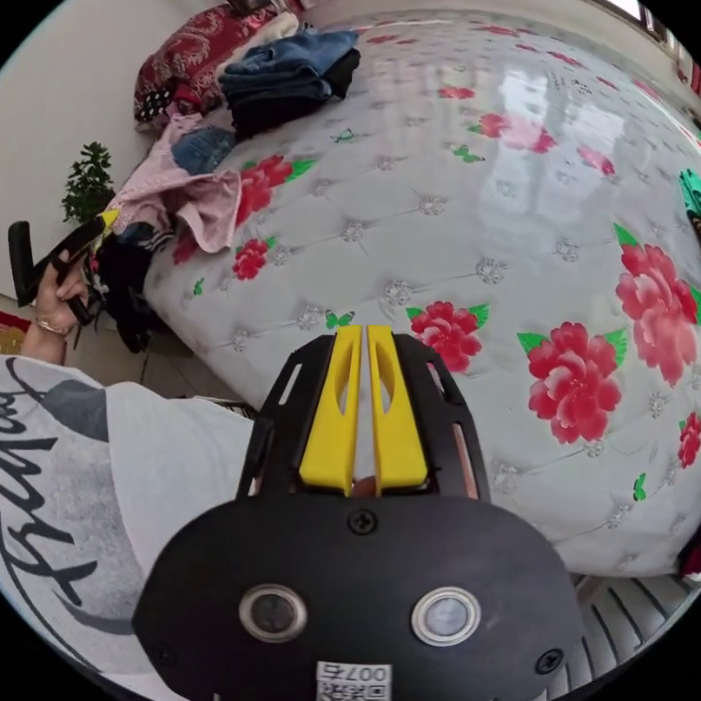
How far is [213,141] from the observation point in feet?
1.486

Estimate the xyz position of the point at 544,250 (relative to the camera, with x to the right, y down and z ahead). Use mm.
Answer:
(253, -126, 241)

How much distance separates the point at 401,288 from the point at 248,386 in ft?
0.845

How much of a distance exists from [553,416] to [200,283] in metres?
0.599

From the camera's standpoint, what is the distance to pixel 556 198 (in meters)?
0.244

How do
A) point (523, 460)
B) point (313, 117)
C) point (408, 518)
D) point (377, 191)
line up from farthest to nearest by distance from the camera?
point (313, 117), point (377, 191), point (523, 460), point (408, 518)

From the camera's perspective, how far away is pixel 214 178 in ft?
1.363

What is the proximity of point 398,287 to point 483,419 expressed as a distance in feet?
0.609

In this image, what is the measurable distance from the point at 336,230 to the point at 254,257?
0.155 metres

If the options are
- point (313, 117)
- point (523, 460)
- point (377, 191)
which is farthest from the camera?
point (313, 117)

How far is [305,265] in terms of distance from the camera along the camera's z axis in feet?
1.147

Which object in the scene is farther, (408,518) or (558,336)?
(558,336)

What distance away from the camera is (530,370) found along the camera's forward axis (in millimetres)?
224

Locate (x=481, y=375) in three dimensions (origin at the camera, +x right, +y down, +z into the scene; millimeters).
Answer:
(142, 29, 242)

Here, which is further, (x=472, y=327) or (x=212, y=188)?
(x=212, y=188)

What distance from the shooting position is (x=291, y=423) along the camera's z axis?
0.074 meters

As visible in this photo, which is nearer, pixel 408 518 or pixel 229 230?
pixel 408 518

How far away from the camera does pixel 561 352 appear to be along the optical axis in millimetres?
214

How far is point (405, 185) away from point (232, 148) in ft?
1.959

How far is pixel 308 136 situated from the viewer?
1.436ft

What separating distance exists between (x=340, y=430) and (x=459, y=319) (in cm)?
23.8

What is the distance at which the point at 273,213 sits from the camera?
40.1 centimetres

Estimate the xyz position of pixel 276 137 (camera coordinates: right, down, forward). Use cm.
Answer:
(-20.0, -55.7, 47.8)
